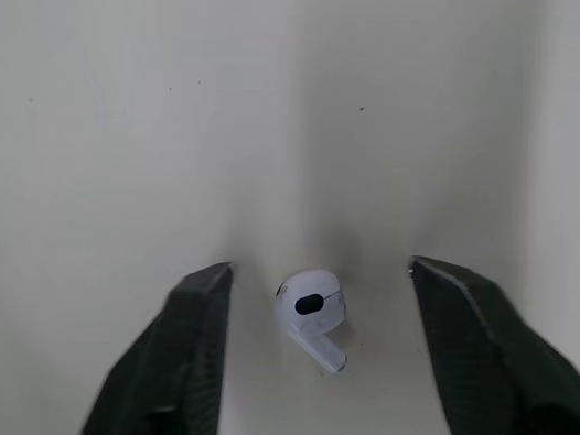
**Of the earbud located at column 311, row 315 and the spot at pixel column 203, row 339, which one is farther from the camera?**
The earbud located at column 311, row 315.

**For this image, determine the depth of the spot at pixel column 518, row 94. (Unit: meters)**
0.091 meters.

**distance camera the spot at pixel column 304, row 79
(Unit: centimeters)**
9.0 centimeters.

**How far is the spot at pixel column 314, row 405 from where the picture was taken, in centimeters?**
11.0 centimeters.

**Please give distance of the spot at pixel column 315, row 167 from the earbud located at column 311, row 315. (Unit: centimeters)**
3.4 centimeters.

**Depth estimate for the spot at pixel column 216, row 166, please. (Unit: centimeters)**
9.6 centimeters.

